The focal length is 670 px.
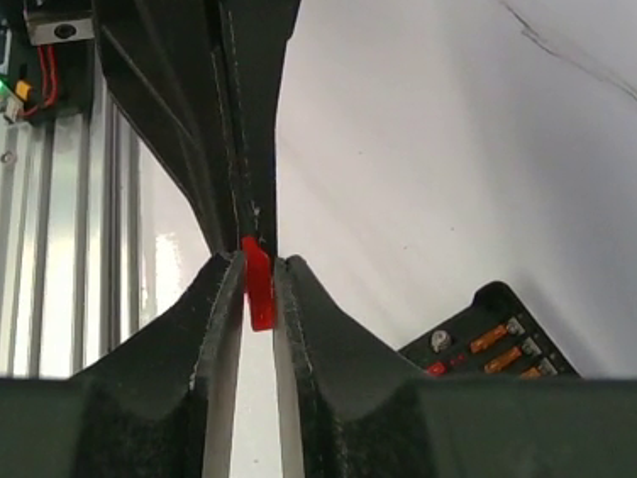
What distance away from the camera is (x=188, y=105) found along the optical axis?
0.149m

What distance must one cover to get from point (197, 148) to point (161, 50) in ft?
0.081

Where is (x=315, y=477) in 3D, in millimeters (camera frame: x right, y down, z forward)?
(0, 22, 64)

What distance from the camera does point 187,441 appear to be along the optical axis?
0.203 ft

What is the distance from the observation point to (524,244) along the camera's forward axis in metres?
0.392

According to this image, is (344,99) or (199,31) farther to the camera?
(344,99)

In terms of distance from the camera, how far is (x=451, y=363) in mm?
352

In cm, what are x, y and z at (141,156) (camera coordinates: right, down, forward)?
(-12.6, -5.8, 46.3)

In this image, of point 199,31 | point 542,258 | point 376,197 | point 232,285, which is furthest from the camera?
point 376,197

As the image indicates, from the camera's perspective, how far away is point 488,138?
1.383 ft

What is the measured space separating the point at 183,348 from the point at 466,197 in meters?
0.340

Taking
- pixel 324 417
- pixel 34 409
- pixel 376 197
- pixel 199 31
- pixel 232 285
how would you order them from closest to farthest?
1. pixel 34 409
2. pixel 324 417
3. pixel 232 285
4. pixel 199 31
5. pixel 376 197

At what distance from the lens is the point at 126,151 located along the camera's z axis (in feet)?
1.532

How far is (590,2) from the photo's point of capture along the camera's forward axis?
449 mm

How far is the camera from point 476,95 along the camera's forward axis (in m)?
0.435

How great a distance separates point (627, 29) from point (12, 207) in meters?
0.434

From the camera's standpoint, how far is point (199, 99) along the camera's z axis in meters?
0.149

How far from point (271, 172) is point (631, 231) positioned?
0.952 ft

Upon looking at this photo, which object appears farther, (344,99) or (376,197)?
(344,99)

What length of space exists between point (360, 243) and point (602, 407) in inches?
14.75

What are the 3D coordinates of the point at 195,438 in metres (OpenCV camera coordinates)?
(-0.013, 0.020, 0.068)

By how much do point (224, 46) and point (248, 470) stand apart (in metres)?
0.278

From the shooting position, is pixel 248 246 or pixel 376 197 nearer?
pixel 248 246
